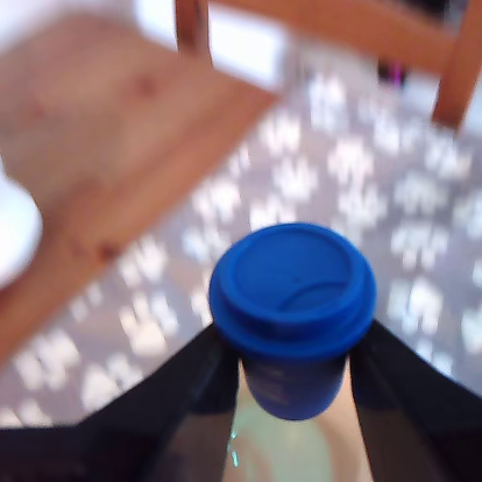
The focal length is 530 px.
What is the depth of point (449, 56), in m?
0.431
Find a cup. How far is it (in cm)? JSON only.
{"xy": [293, 286], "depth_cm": 10.0}
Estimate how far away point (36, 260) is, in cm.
31.4
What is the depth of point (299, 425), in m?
0.250
